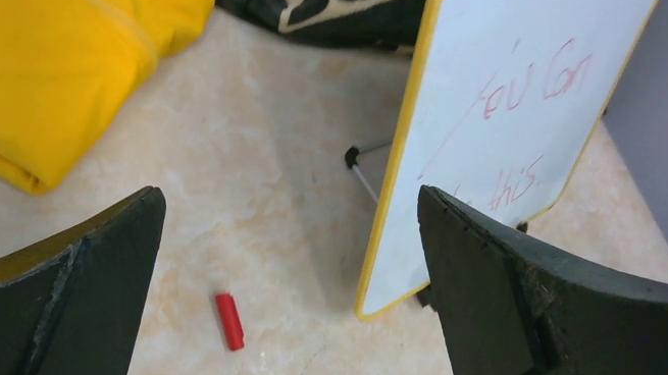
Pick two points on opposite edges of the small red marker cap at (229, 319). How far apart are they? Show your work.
Physical span ≈ 4.3 cm
Edge pixels: (221, 291), (238, 350)
Span in the image = √((238 - 221)² + (350 - 291)²) = 61 px
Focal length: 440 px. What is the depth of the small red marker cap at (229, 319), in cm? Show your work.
Distance = focal length × physical span / span in the image = 440 × 4.3 / 61 = 31.0 cm
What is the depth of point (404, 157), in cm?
27.6
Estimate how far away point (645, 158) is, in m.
0.755
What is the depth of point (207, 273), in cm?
34.5
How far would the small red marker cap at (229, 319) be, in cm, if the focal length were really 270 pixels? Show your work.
Distance = focal length × physical span / span in the image = 270 × 4.3 / 61 = 19.0 cm
